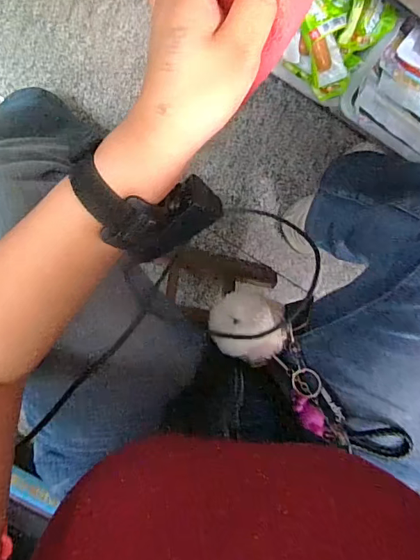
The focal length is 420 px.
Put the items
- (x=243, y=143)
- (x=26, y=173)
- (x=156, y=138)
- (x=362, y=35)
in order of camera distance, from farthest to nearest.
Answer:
(x=243, y=143), (x=362, y=35), (x=26, y=173), (x=156, y=138)

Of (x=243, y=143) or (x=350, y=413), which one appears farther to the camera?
(x=243, y=143)

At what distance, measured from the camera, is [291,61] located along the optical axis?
0.58 meters

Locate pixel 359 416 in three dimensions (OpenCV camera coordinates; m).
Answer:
(0.149, 0.130, 0.502)

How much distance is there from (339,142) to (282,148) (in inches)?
4.33

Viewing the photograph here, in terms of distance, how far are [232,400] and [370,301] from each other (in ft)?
0.60

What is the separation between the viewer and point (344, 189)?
2.450 ft

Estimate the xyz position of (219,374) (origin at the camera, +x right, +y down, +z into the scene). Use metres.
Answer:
(0.006, 0.098, 0.514)

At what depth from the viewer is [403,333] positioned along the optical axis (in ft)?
1.55

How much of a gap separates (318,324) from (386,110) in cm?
32.8

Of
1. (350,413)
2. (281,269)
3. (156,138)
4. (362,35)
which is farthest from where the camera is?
(281,269)

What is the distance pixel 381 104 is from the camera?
602mm

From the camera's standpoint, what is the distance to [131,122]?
0.730 ft

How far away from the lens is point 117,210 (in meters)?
0.23

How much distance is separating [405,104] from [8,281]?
598mm

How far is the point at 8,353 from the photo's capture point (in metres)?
0.28

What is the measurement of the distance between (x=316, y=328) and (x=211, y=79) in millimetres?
373

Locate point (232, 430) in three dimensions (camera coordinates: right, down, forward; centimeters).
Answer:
(1.7, 13.6, 45.2)

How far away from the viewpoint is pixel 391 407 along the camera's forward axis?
488 millimetres

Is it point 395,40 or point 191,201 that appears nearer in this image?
point 191,201

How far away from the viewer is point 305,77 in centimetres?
59.0

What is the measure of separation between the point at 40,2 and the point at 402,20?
61.0 centimetres

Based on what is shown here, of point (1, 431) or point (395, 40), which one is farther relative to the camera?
point (395, 40)
